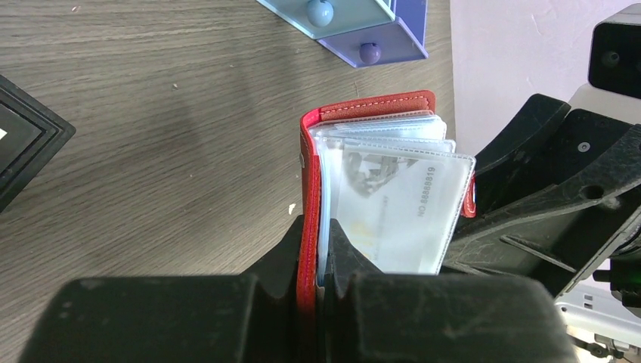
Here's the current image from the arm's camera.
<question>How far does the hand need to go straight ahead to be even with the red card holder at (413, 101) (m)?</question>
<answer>0.041</answer>
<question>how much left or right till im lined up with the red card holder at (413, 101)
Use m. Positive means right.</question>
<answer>+0.045</answer>
